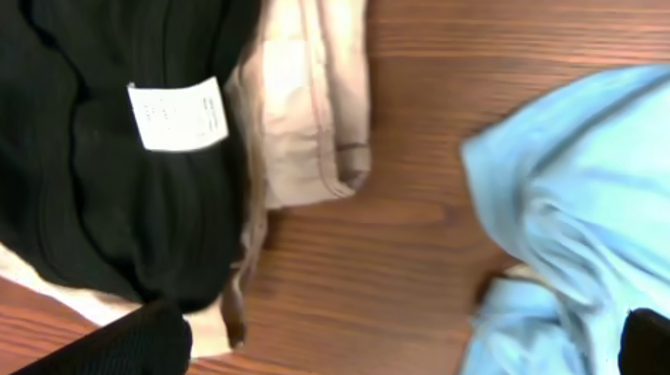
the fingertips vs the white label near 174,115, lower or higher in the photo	lower
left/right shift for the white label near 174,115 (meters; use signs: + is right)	-0.085
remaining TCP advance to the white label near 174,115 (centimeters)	9.1
